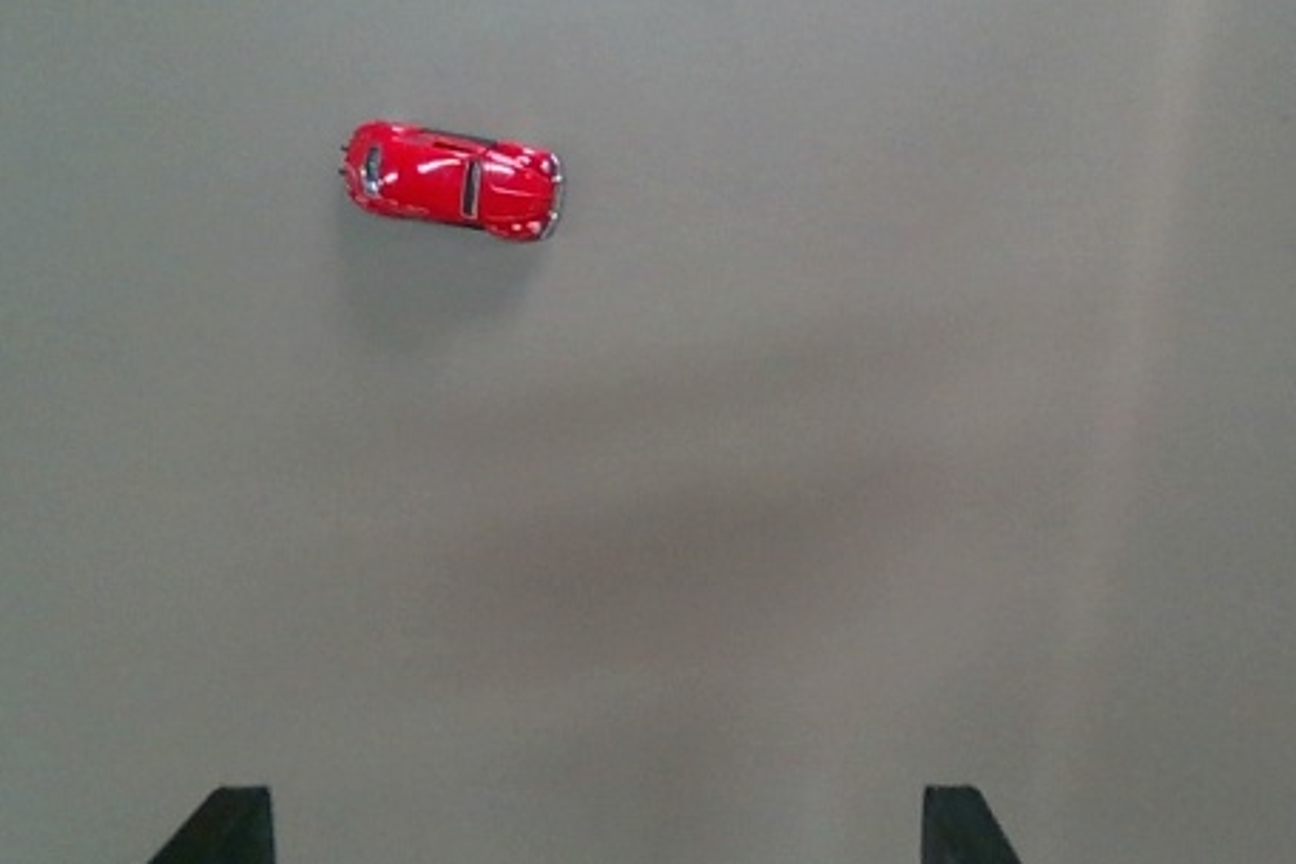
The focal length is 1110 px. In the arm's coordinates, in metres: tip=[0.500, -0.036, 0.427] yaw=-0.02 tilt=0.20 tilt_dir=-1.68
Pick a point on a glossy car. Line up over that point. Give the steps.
Glossy car: pixel (407, 169)
Where the gripper would land: (664, 277)
Error right in the image ≈ -0.123 m
Error up in the image ≈ 0.064 m
Image right, in the arm's axes = (cos(yaw), sin(yaw)) = (cos(-0.02), sin(-0.02)) = (1.000, -0.020)
Image up, in the arm's axes = (-sin(yaw), cos(yaw)) = (0.020, 1.000)
Move = error right * image right + error up * image up = -0.123 * (1.000, -0.020) + 0.064 * (0.020, 1.000) = (-0.122, 0.066) m
Goal = tip + move = (0.500, -0.036) + (-0.122, 0.066) = (0.378, 0.030) m
Length of the move = sqrt((-0.122)^2 + 0.066^2) = 0.139 m
Already lined up (within 0.02 m)? 0.139 >= 0.02, so no
